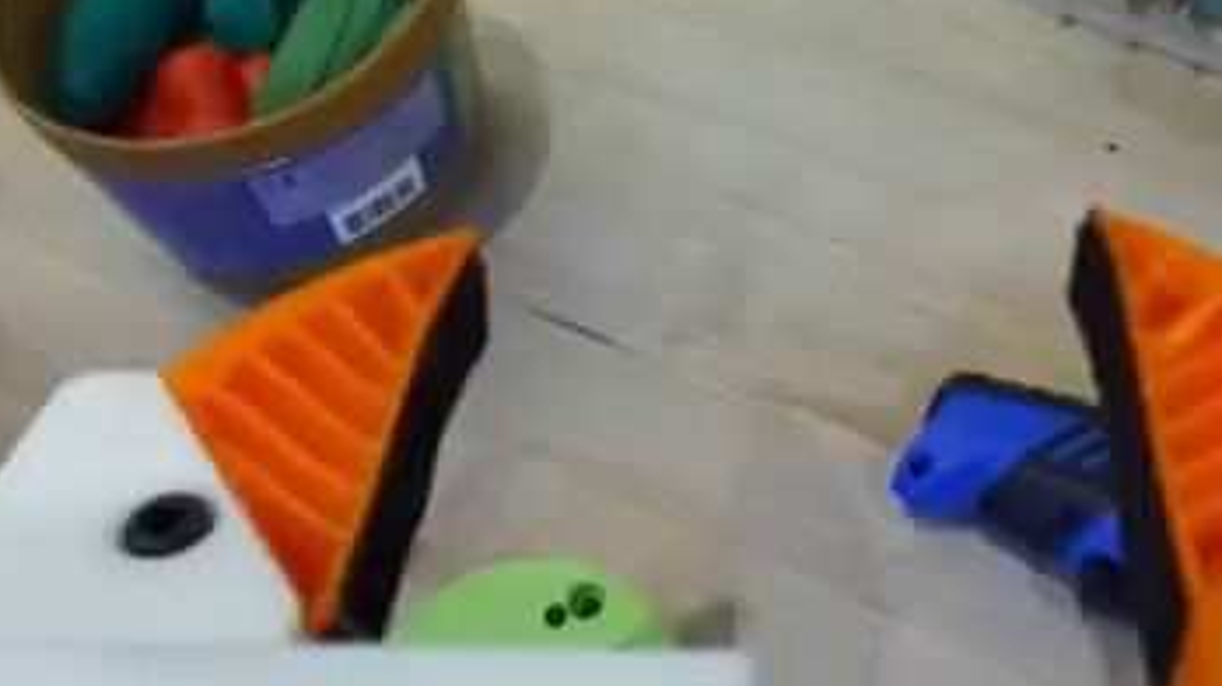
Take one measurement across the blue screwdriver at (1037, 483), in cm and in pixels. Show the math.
Physical size ≈ 4.6 cm
Edges: (1005, 549), (1079, 402)
Apparent size = √((1079 - 1005)² + (549 - 402)²) = 165 px
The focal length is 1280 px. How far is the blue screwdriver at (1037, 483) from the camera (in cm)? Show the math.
Depth = focal length · physical size / apparent size = 1280 · 4.6 / 165 = 35.7 cm
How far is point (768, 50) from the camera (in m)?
0.48
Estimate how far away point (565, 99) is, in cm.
47.0
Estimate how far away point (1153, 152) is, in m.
0.44
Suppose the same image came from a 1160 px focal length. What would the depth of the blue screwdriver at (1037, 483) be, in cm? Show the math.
Depth = focal length · physical size / apparent size = 1160 · 4.6 / 165 = 32.3 cm
